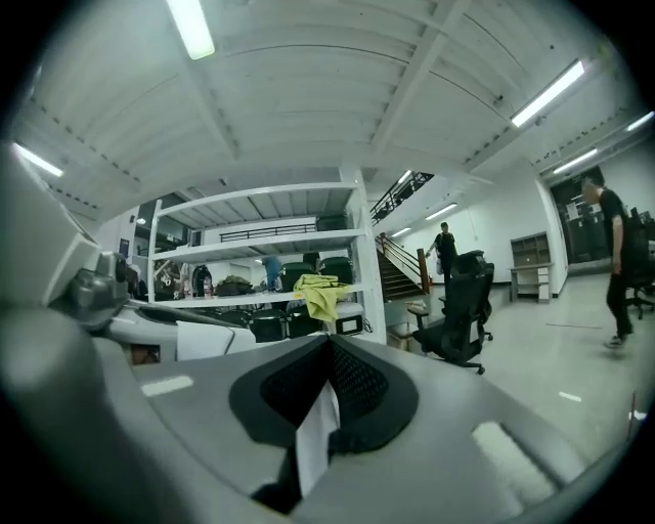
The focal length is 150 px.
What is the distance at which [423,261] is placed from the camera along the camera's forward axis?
12.521 ft

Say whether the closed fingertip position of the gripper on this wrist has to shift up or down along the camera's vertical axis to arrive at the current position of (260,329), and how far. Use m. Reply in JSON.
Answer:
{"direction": "down", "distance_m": 0.488}

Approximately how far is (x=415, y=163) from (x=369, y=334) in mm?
2471

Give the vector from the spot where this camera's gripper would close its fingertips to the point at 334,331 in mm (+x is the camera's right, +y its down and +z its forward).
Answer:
(36, 476, 986)

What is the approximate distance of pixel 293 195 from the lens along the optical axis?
1.27 m

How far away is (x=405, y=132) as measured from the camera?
1594 mm

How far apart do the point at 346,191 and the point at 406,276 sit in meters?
4.08

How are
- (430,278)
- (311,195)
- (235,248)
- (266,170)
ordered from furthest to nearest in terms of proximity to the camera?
(430,278)
(266,170)
(311,195)
(235,248)

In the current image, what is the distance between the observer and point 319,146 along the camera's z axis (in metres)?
1.79

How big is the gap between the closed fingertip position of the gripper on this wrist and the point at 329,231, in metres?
1.05

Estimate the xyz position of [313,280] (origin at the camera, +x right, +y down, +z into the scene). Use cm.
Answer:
(-11.8, 14.7, 108.8)

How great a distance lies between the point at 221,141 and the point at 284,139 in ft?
2.49

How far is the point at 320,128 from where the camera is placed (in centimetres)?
153.7

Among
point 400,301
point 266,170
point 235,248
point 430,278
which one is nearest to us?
point 235,248

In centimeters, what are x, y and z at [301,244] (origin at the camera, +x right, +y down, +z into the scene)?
(-23.7, -13.4, 125.2)

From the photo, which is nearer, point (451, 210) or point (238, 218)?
point (238, 218)

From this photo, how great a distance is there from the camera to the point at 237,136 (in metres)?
1.40

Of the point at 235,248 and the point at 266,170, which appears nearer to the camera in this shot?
the point at 235,248

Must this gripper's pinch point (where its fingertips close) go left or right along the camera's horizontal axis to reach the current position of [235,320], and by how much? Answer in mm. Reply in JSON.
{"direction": "left", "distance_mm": 759}

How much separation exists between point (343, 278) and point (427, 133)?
229.6 cm

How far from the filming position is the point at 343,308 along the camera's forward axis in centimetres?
116.8

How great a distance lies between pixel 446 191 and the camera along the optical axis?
326.4 cm

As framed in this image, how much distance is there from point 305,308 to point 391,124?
6.911 ft

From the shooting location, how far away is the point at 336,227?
49.71 inches

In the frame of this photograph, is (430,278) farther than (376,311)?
Yes

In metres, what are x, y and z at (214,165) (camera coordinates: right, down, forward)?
(-1.572, -1.293, 1.609)

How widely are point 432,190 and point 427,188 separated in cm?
17.5
